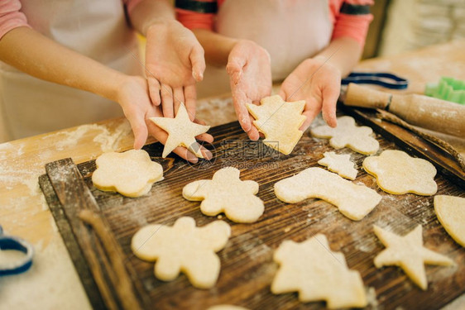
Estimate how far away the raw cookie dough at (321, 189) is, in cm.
41.6
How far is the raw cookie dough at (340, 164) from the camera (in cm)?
45.7
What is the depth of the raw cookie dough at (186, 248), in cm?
35.7
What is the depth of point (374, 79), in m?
0.64
